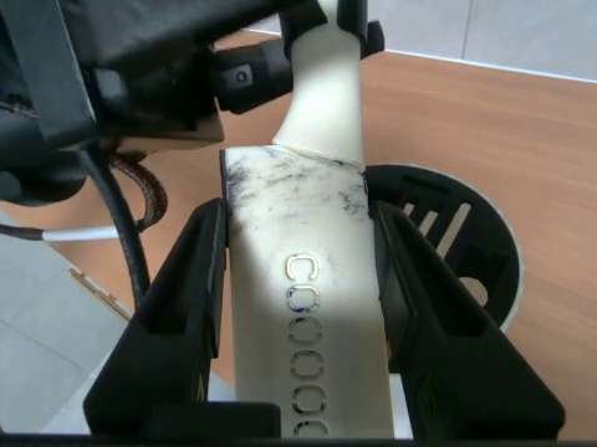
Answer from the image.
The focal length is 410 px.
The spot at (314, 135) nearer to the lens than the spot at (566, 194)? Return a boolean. true
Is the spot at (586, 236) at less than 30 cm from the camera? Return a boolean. false
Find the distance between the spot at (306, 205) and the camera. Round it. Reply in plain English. 12 cm.
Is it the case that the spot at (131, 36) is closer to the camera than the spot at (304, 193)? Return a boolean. true
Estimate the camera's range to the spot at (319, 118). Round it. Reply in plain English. 13 cm.
